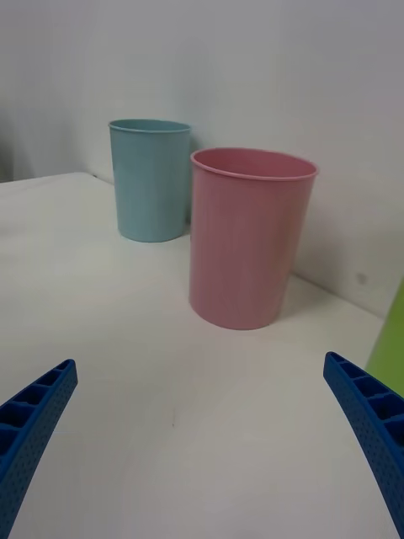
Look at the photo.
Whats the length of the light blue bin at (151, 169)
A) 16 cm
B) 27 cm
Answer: B) 27 cm
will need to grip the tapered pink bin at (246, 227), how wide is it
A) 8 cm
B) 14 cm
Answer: B) 14 cm
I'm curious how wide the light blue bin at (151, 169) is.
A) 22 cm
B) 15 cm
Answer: B) 15 cm
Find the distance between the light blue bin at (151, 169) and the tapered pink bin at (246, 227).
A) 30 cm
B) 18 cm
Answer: A) 30 cm
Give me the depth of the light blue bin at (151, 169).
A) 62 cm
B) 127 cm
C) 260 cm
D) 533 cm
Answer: A) 62 cm
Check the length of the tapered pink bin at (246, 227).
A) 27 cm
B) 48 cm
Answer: A) 27 cm
